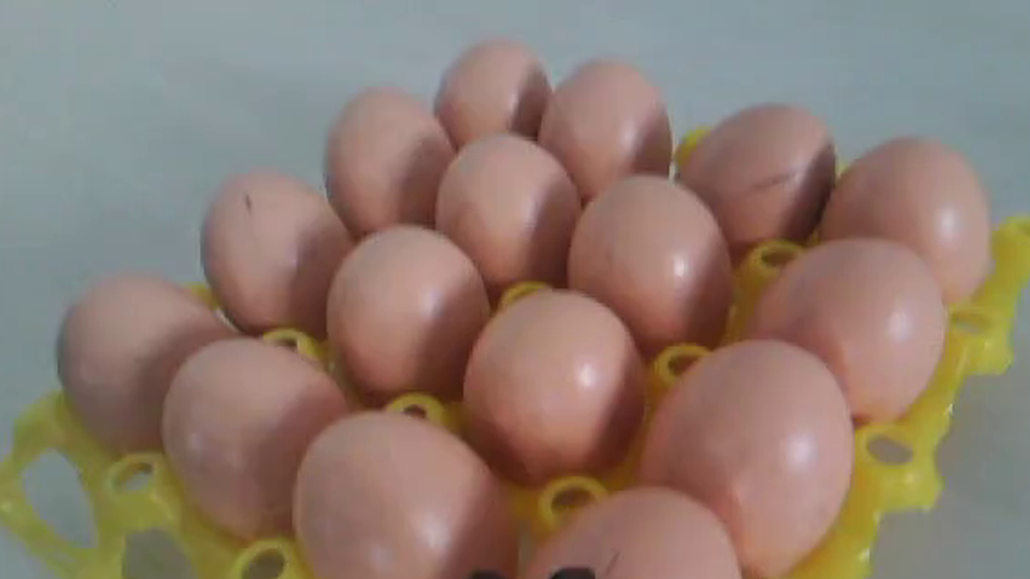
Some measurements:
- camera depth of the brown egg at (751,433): 161 millimetres
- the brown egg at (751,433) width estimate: 39 millimetres
